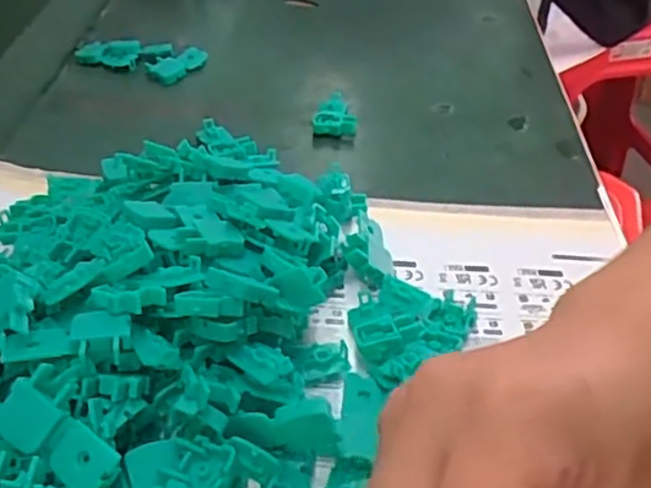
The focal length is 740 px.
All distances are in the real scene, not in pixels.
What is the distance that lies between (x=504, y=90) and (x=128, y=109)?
24.9 centimetres

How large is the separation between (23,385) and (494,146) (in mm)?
308

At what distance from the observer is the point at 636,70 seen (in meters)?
1.208

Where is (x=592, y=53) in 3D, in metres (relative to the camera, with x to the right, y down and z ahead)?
(0.404, -0.288, 1.132)

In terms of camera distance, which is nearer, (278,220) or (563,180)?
(278,220)

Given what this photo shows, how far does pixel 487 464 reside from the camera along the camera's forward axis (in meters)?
0.170

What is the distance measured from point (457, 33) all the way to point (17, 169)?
33.6 cm

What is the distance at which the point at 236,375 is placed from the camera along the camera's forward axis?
0.884 feet

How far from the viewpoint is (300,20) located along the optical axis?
59.0 cm

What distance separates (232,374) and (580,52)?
1.008 metres

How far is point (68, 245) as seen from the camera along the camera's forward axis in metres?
0.316

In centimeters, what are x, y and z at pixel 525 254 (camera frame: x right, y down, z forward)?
(9.9, 0.5, 37.0)

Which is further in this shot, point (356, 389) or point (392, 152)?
point (392, 152)

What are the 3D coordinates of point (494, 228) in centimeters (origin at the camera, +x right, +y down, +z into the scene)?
(8.8, -0.8, 38.8)

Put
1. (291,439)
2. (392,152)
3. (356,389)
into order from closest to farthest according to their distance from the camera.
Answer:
(291,439) < (356,389) < (392,152)

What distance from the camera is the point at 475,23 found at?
0.580 m

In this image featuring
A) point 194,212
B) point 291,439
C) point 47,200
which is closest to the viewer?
point 291,439

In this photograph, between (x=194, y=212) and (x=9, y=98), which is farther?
(x=9, y=98)

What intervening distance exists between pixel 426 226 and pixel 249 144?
11.7 centimetres

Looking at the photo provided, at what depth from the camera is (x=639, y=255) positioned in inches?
10.82

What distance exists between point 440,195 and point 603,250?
8.8cm

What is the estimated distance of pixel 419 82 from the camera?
515 millimetres

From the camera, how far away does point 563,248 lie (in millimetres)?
375
